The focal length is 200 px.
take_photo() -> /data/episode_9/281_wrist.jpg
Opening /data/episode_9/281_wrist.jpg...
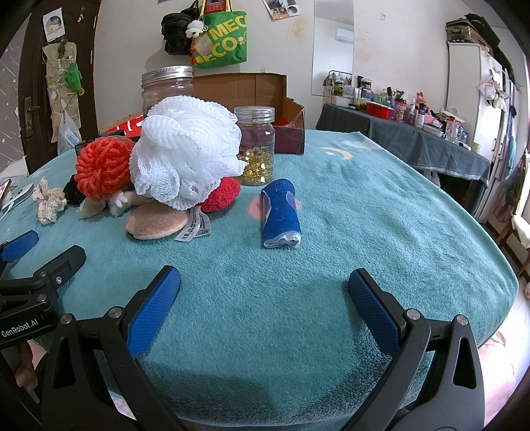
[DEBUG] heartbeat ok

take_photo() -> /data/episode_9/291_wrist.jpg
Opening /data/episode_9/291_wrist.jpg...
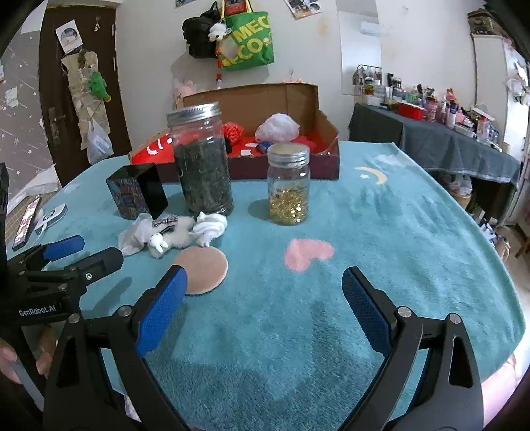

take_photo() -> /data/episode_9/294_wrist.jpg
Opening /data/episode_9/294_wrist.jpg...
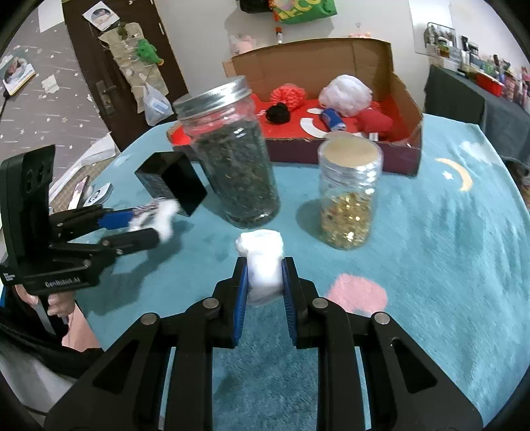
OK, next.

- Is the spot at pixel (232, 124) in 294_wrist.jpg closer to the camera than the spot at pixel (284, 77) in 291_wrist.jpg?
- yes
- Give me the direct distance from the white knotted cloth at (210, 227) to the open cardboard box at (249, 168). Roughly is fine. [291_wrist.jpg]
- 14 centimeters
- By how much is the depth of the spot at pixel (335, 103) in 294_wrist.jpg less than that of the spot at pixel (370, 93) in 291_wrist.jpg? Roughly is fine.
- 75 centimeters
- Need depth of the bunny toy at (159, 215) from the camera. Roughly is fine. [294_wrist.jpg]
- 17 centimeters
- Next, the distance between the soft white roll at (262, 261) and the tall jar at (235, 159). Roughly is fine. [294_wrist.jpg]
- 8 centimeters
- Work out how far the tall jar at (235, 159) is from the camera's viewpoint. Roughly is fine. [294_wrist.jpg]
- 14 centimeters
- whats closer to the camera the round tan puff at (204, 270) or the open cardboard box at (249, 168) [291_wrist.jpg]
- the round tan puff
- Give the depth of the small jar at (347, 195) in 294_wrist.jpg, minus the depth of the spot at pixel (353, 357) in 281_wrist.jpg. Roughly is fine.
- 5 centimeters
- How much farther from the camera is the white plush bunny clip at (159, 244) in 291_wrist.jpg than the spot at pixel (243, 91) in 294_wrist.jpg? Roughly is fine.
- 6 centimeters
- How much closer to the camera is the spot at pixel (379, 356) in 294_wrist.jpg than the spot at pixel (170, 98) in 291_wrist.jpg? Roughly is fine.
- 122 centimeters
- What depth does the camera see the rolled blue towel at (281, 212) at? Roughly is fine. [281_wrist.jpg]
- 14 centimeters
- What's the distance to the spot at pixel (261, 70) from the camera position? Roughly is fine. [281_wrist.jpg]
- 112 centimeters
